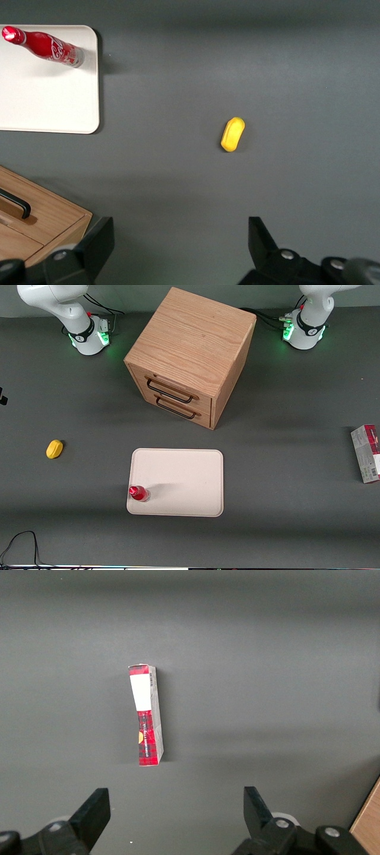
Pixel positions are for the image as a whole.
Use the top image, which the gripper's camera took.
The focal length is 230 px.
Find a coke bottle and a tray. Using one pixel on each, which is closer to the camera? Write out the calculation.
Coke bottle: at (43, 46), depth ≈ 45.1 cm
Tray: at (53, 102), depth ≈ 59.0 cm
Compare the depths: 45.1 < 59.0
Closer to the camera: coke bottle
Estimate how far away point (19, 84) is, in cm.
58.9
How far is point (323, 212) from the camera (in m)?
0.589
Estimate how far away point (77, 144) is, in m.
0.604
